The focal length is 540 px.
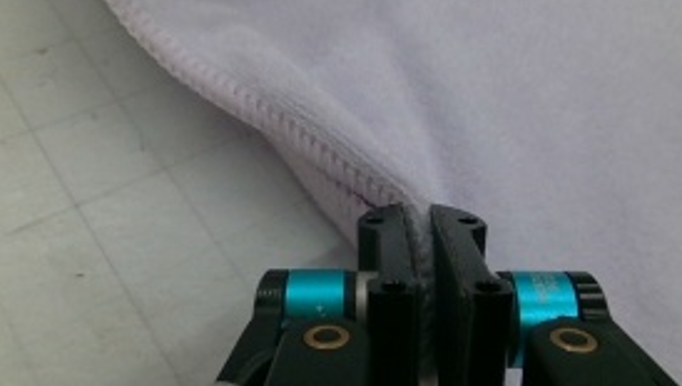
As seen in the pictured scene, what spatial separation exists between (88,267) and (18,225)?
1.7 centimetres

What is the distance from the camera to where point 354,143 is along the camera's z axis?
0.351 feet

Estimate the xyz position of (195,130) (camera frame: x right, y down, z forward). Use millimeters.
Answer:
(-35, -15, 133)

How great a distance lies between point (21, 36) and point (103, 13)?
0.069ft

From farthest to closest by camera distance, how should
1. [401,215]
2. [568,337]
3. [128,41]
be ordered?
[128,41] → [401,215] → [568,337]

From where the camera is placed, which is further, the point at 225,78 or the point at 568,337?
the point at 225,78

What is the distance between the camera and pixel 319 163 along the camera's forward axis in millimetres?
103

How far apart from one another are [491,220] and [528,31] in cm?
8.8

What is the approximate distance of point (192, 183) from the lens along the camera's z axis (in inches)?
4.88

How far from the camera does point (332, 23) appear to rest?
16.3 cm

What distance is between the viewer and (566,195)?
5.32 inches

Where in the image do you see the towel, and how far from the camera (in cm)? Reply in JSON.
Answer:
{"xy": [643, 88], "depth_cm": 17.5}

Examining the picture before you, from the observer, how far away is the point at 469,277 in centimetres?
7.8

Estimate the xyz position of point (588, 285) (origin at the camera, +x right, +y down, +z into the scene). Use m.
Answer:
(0.038, 0.014, 0.080)

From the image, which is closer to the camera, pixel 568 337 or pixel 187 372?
pixel 568 337

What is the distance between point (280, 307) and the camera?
8.0 centimetres

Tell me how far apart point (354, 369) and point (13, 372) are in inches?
2.68

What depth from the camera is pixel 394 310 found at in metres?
0.075
